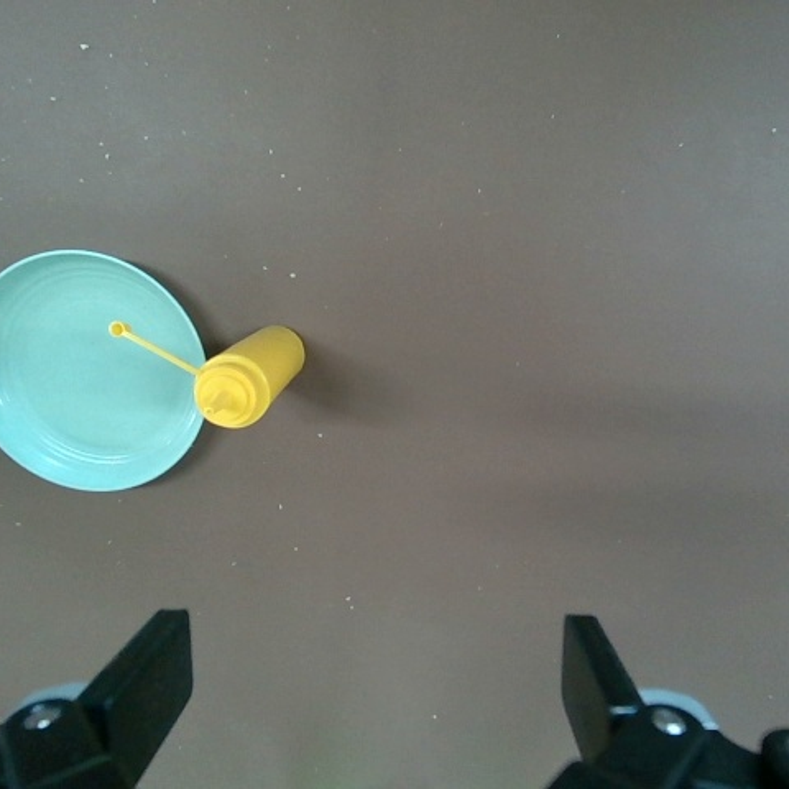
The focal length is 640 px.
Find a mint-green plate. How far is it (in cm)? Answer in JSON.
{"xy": [86, 410], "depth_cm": 53.5}
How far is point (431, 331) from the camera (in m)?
0.527
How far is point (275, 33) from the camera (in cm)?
47.4
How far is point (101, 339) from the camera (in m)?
0.522
